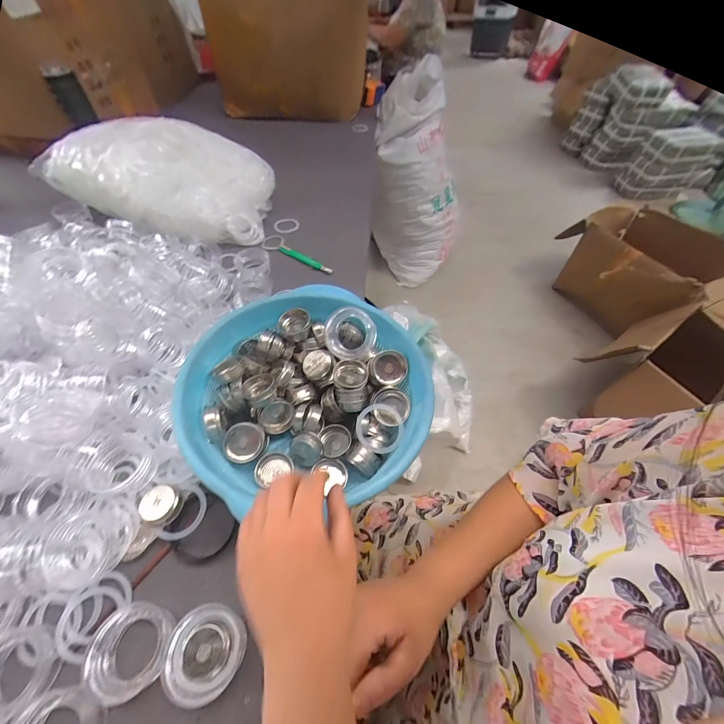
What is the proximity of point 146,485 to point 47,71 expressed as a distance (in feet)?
3.448

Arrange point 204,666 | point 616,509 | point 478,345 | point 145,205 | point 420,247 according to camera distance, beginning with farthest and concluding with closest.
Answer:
1. point 420,247
2. point 478,345
3. point 145,205
4. point 204,666
5. point 616,509

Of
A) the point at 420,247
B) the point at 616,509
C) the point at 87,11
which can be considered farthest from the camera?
the point at 420,247

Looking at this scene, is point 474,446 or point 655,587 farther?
point 474,446

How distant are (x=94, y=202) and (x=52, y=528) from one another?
711mm

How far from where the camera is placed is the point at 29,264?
0.407m

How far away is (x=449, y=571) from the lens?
0.985 ft

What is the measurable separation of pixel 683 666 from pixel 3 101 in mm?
1476

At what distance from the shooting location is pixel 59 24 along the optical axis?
821 mm

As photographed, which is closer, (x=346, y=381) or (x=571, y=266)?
(x=346, y=381)

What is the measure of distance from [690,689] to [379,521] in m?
0.383

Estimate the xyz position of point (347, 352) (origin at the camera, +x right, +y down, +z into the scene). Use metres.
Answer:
(-0.020, -0.013, 0.440)

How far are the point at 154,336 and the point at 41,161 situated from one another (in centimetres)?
63.4

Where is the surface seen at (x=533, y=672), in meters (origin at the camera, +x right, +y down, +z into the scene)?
(0.117, 0.211, 0.217)

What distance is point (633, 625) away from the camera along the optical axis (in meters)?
0.174

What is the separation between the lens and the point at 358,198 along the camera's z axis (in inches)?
56.59

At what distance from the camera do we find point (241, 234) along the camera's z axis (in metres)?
0.707

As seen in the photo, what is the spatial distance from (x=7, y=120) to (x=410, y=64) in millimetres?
1994

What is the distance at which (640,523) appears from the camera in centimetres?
20.4

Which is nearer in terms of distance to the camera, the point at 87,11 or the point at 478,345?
the point at 87,11

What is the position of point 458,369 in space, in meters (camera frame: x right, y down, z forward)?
(0.357, 0.028, 1.186)

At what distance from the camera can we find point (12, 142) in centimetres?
87.2

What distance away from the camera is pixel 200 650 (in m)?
0.292
